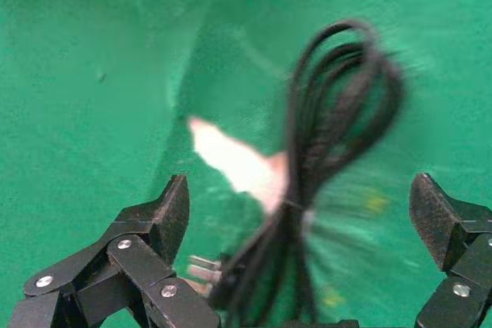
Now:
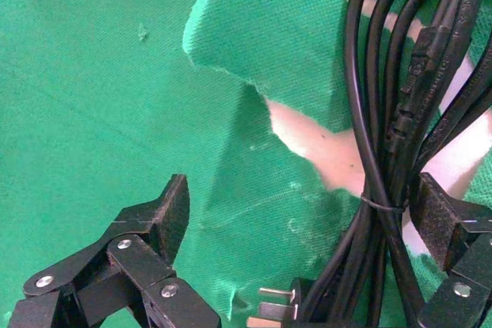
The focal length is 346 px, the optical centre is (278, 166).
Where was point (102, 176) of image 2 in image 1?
[50, 187]
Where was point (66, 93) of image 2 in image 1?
[25, 115]
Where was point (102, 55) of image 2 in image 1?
[63, 86]
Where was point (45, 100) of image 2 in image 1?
[3, 120]
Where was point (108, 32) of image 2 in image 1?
[70, 69]
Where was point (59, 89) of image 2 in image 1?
[18, 111]
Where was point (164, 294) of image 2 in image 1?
on the gripper
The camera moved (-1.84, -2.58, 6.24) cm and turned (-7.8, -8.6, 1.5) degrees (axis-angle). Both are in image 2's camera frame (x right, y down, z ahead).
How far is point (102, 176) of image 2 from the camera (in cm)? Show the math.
Same point in image 1: (50, 187)
Lens distortion: small
With the camera's turn undone = (50, 187) rotated by (7.8, 8.6, -1.5) degrees = (118, 145)
Parallax in y = 145 - 176 = -31 px
Pixels from centre = 145 - 166 = -21 px
Depth = (focal length · move down - pixels from centre · move ahead) / parallax = (346 · (-2.58) - (-21) · 6.24) / (-31) = (-892.68 - (-131.04)) / (-31) = -761.64 / (-31) = 24.6 cm
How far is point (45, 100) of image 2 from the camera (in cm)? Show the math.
Same point in image 1: (3, 120)
Lens distortion: small
With the camera's turn undone = (3, 120) rotated by (7.8, 8.6, -1.5) degrees = (72, 84)
Parallax in x = 72 - 45 = 27 px
Pixels from centre = 72 - 278 = -206 px
Depth = (focal length · move right - pixels from centre · move ahead) / parallax = (346 · (-1.84) - (-206) · 6.24) / 27 = (-636.64 - (-1285.44)) / 27 = 648.8 / 27 = 24.0 cm
